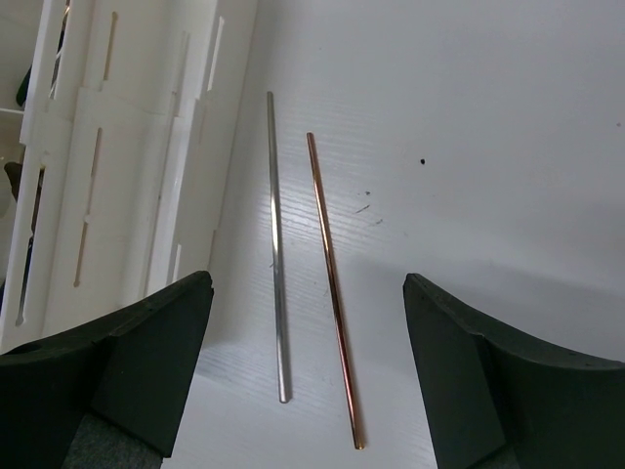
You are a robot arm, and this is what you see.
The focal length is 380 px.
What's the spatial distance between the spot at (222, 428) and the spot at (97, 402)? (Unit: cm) approx 26.1 cm
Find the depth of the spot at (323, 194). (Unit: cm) I'd say 28.0 cm.
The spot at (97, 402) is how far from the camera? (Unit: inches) The camera is 2.9 in from the spot at (97, 402).
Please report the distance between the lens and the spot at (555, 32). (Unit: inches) The spot at (555, 32) sits about 9.4 in away.
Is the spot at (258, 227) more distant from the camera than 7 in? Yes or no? Yes
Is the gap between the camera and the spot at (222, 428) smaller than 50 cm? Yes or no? Yes
